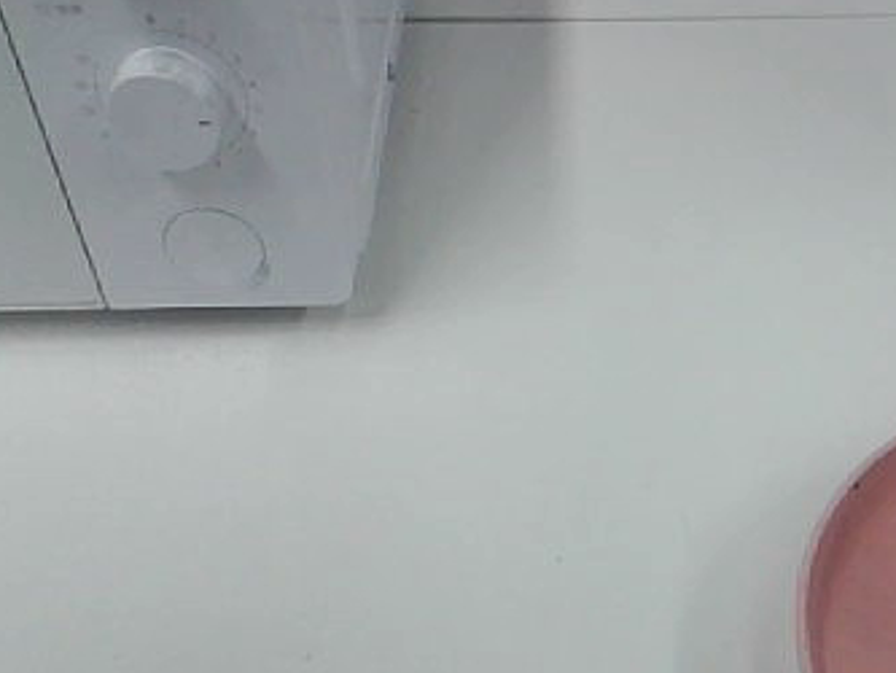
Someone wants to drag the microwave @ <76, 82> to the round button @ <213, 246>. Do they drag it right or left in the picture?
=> right
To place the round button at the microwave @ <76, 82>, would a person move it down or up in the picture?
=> up
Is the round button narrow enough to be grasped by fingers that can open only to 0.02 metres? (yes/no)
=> No
